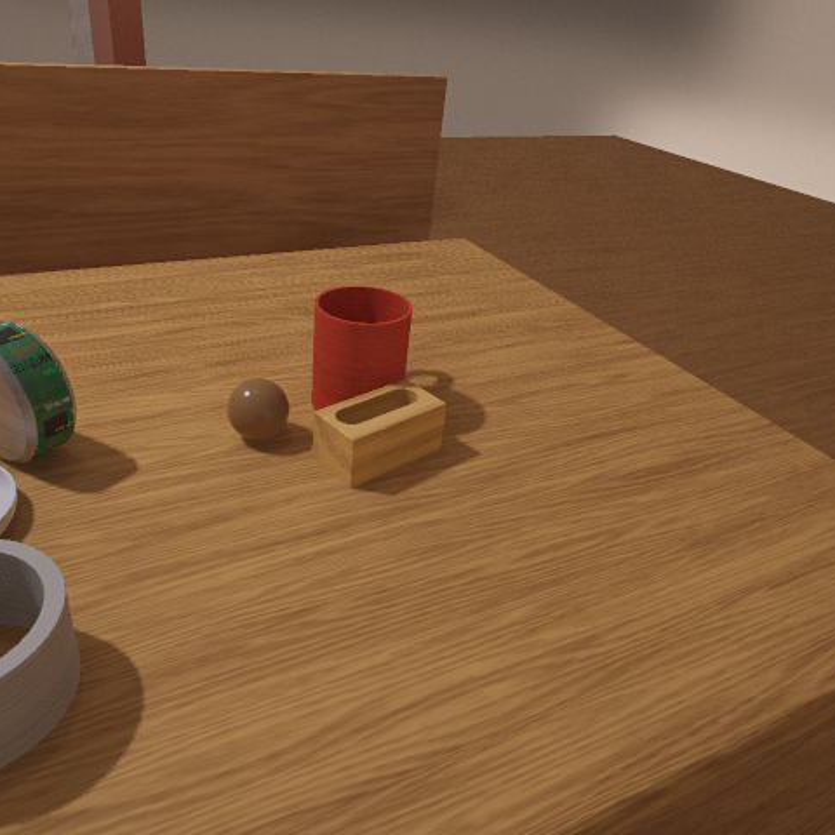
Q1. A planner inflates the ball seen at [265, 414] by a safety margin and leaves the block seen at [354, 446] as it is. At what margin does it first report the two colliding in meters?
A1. 0.025 metres

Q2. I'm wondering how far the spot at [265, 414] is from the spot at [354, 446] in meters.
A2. 0.070 metres

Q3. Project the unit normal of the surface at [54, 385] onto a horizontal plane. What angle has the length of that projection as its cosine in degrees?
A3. 24 deg

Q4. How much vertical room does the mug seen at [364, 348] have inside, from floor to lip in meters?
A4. 0.079 metres

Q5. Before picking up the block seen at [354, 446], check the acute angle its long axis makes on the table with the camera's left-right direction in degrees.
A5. 43 deg

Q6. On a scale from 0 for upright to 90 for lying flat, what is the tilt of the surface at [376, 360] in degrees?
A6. 0 deg

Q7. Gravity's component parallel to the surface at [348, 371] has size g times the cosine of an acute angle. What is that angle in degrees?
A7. 0 deg

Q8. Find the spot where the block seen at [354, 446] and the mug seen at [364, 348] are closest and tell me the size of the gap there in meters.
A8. 0.006 metres

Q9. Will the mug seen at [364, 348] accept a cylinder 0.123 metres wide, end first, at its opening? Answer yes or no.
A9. no

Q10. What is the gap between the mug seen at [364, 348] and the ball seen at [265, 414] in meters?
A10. 0.031 metres

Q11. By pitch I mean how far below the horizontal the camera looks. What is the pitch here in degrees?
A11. 31 deg

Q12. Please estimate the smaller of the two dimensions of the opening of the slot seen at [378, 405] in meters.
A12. 0.021 metres

